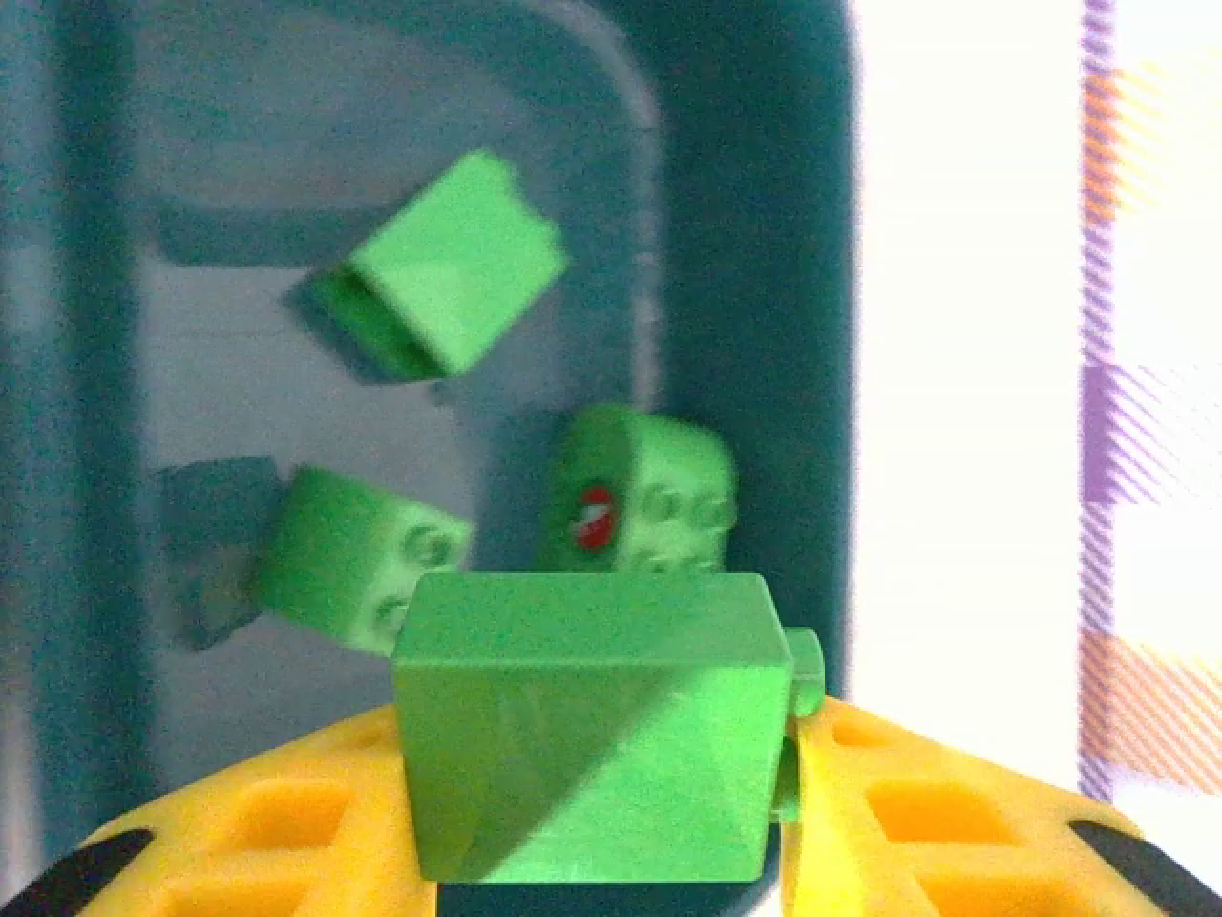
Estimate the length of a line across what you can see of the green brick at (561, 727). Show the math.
True span ≈ 3.7 cm
Endpoints: (400, 727), (783, 727)
Span in pixels = 783 - 400 = 383 px
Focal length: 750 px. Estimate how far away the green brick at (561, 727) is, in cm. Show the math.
Depth = focal length · true span / span in pixels = 750 · 3.7 / 383 = 7.2 cm
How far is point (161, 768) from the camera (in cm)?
15.3
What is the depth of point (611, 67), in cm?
21.1
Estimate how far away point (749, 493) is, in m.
0.205
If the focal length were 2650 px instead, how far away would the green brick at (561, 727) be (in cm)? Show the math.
Depth = focal length · true span / span in pixels = 2650 · 3.7 / 383 = 25.6 cm
